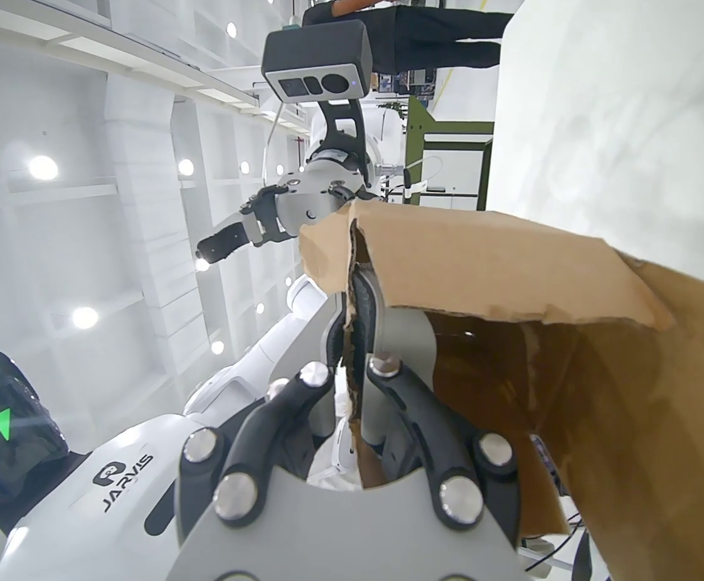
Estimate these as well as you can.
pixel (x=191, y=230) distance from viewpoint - 4.7m.
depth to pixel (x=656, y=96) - 0.2m.
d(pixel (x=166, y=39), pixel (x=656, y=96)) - 5.2m.
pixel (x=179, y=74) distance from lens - 3.6m.
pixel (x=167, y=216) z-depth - 4.2m.
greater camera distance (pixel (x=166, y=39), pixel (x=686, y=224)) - Pixel (x=166, y=39).
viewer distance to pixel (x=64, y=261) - 3.3m.
